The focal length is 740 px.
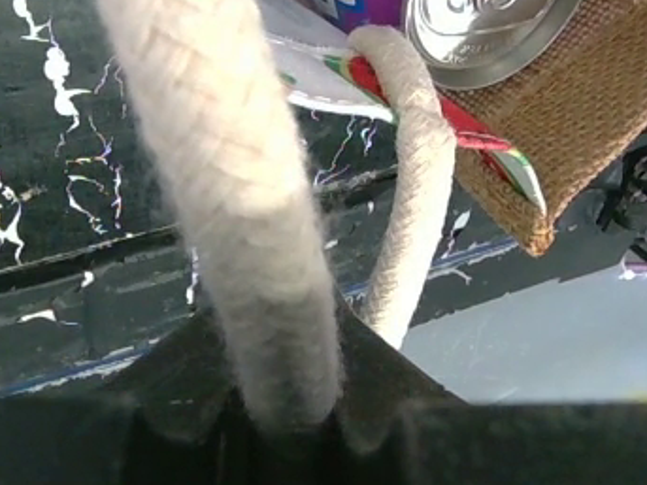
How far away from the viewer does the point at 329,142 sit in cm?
34.1

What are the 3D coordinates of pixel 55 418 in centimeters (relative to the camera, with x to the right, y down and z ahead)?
(-1.2, 0.8, 3.4)

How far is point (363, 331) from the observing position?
10.0 centimetres

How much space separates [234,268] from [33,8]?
0.681 ft

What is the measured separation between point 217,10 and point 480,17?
0.132m

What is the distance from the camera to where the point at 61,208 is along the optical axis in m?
0.294

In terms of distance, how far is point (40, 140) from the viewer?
0.269 metres

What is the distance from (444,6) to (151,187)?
0.179 m

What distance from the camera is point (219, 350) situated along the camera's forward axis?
0.093 meters

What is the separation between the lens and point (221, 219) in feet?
0.196

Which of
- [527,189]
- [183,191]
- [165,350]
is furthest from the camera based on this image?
[527,189]

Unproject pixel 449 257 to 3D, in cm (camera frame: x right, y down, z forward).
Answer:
(7.7, 0.8, 46.1)

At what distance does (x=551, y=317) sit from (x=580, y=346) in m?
0.087

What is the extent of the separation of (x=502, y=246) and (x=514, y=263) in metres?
0.027

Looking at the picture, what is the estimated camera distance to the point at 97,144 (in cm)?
28.1

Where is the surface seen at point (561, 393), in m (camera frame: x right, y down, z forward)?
(0.220, 0.139, 0.711)

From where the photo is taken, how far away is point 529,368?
63.5 cm

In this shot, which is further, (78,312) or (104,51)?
(78,312)

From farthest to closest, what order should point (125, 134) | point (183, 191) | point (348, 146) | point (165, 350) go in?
point (348, 146)
point (125, 134)
point (165, 350)
point (183, 191)

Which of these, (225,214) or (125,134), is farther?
(125,134)

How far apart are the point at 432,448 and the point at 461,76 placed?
15.9 centimetres

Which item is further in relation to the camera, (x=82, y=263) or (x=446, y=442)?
(x=82, y=263)

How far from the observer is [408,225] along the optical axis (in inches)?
5.22
